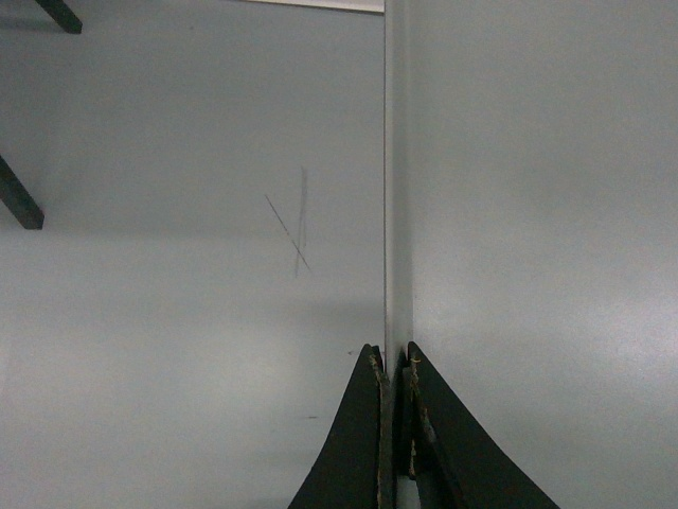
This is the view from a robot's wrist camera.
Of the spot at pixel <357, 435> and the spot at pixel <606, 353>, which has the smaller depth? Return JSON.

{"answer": "spot at pixel <357, 435>"}

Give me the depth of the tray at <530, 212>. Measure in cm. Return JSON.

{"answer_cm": 12.1}

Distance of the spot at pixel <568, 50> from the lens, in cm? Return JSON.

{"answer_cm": 13.8}

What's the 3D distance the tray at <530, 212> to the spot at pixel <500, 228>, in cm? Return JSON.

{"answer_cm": 1.1}

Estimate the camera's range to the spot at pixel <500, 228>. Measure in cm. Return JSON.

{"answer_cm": 11.8}

